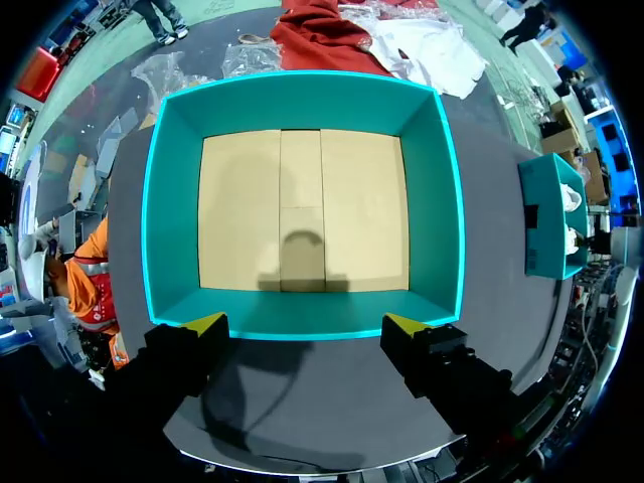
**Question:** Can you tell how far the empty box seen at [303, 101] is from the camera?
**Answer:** Approx. 24.8 cm

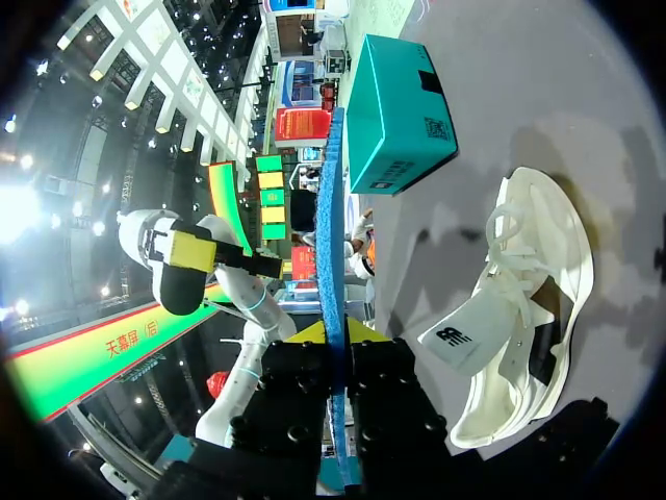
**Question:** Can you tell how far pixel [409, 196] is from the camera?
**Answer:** Approx. 55.4 cm

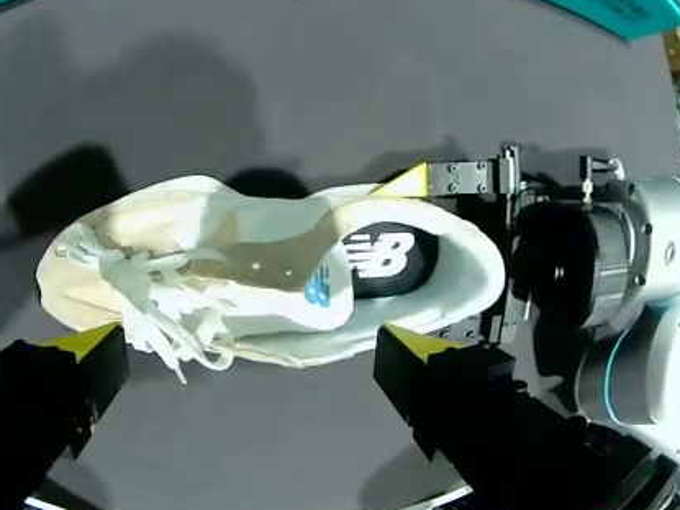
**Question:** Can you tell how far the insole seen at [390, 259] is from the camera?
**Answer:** Approx. 22.9 cm

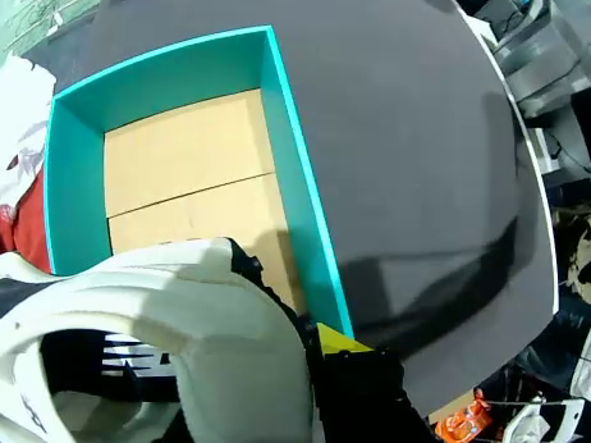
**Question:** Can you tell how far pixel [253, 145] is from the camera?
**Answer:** Approx. 37.8 cm

